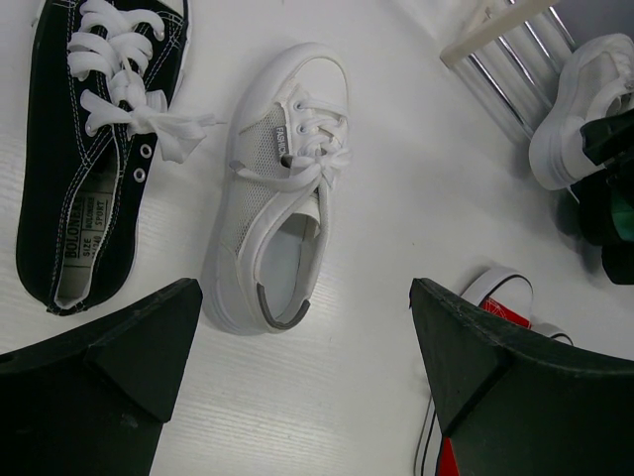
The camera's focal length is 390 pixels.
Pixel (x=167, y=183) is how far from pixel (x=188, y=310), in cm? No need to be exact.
17 centimetres
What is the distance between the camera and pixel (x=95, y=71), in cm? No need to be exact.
20 centimetres
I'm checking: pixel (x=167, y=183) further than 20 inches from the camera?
no
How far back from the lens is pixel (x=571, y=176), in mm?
425 millimetres
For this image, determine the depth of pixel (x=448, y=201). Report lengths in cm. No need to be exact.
42 centimetres
